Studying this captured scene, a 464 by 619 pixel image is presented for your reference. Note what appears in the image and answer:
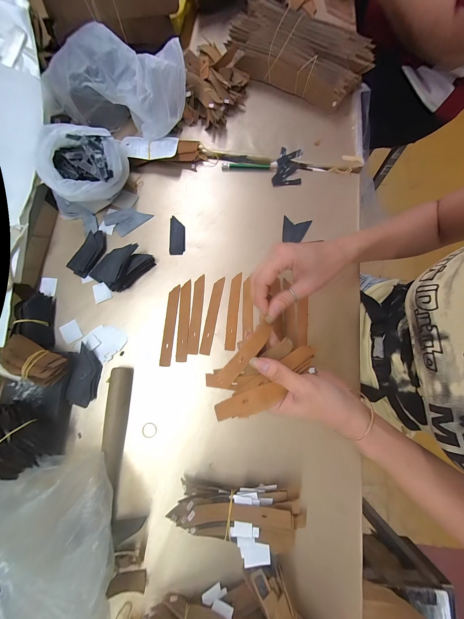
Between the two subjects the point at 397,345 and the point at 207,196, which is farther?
the point at 207,196

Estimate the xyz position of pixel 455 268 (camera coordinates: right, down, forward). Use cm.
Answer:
(21.0, -3.9, 19.4)

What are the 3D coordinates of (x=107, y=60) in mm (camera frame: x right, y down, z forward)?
(-190, -381, 315)

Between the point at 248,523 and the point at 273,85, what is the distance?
2.382 ft

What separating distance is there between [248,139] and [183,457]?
0.549 meters

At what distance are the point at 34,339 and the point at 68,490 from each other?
0.197 m

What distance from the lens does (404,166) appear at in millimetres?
1463

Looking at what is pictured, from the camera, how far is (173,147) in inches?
14.18

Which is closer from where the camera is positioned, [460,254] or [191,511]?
[460,254]

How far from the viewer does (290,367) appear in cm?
23.2

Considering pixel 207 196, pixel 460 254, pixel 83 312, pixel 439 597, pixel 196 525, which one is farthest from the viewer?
pixel 439 597

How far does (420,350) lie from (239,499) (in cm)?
26.9

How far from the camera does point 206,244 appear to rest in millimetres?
351

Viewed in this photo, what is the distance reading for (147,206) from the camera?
360 millimetres

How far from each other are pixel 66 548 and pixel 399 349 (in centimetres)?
44.2

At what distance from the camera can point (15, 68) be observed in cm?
31.5

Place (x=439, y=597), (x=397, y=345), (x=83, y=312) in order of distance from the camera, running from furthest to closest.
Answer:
(x=439, y=597)
(x=83, y=312)
(x=397, y=345)

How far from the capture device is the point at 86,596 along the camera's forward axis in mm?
194

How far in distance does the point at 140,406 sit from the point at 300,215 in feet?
1.310

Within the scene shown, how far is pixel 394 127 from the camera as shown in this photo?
57.5 centimetres

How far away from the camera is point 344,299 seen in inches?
13.26

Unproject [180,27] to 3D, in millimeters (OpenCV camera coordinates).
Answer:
(-111, -603, 442)

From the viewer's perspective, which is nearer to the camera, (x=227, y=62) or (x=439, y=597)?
(x=227, y=62)
